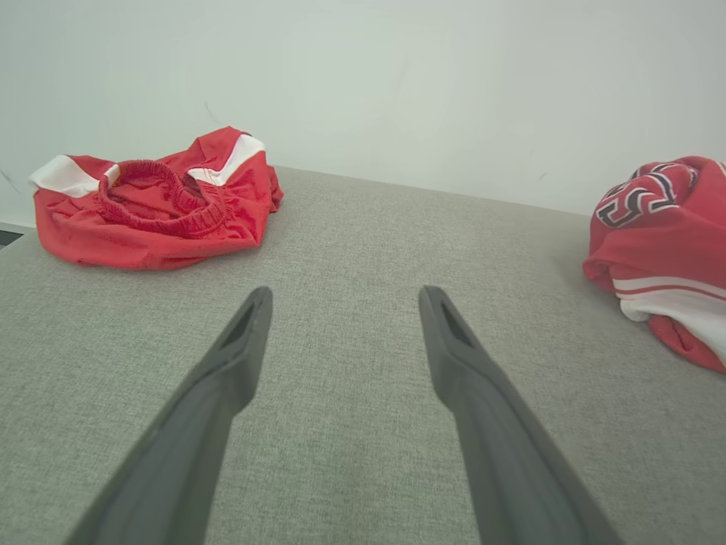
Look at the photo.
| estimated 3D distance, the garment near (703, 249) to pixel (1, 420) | 42.8 centimetres |
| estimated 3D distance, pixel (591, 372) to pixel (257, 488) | 21.4 centimetres |
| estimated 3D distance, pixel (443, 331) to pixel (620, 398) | 20.4 centimetres |
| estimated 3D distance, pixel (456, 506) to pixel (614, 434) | 10.6 centimetres |
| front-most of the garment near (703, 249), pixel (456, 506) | Pixel (456, 506) |
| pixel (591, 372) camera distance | 23.8 centimetres |
